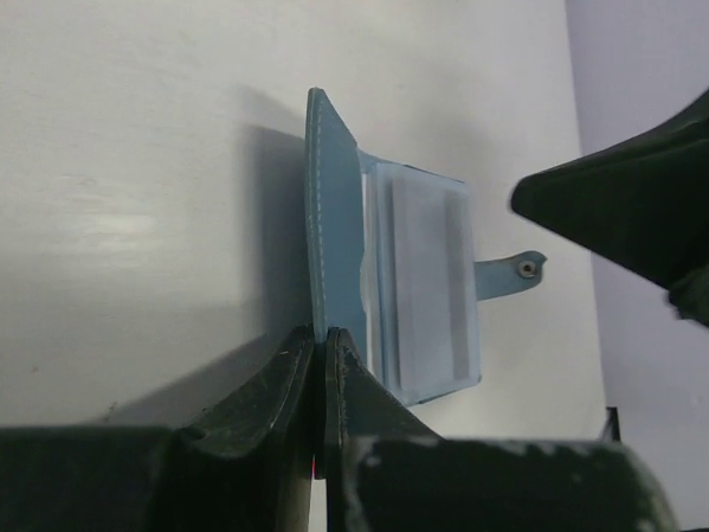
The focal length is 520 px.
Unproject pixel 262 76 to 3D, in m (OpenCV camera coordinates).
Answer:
(-0.030, -0.060, 0.165)

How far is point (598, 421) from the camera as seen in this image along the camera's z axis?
2.003 feet

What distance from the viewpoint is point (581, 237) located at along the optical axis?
206 mm

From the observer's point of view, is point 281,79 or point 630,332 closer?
point 281,79

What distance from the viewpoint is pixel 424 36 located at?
0.906 ft

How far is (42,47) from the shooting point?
10.7cm

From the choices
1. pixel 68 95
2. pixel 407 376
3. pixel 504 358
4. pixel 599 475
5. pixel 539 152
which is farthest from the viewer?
pixel 539 152

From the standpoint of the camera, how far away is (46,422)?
0.329 ft

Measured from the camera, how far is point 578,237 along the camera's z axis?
8.13 inches

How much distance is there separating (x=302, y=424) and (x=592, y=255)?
66.8cm

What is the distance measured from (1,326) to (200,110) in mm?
76

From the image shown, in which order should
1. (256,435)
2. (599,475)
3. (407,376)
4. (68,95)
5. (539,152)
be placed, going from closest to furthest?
(599,475)
(256,435)
(68,95)
(407,376)
(539,152)

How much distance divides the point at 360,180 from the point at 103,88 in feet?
0.285

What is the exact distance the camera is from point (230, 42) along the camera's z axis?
0.504 ft

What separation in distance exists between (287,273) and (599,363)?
60.9cm

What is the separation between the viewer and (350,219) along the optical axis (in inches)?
6.45

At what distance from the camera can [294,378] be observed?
0.100m

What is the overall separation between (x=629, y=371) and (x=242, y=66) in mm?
676

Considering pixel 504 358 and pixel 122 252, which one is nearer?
pixel 122 252

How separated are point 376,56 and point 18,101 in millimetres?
161

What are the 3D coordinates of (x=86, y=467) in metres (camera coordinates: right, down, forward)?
(-0.017, 0.013, 0.032)

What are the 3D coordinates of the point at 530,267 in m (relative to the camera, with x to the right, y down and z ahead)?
(0.084, 0.001, 0.248)

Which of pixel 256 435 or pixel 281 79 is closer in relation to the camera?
pixel 256 435
